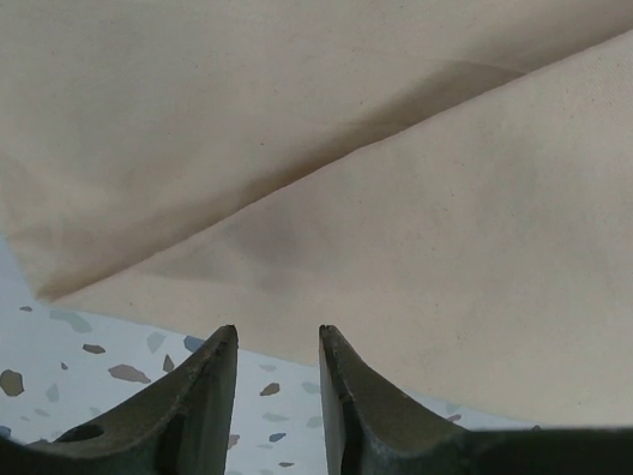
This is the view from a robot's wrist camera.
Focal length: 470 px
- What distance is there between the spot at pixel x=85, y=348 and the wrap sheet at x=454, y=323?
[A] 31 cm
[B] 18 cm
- B
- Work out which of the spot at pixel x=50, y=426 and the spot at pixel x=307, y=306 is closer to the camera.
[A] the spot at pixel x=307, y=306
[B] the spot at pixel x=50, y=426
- A
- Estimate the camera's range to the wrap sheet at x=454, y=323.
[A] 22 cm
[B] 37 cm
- A
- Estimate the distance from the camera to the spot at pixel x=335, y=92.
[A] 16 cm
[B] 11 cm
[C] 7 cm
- A
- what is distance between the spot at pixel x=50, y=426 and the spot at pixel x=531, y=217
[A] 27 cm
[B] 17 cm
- A
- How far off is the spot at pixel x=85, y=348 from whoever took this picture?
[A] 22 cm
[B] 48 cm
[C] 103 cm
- A
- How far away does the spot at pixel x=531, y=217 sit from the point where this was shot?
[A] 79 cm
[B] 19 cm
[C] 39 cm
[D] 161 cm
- B
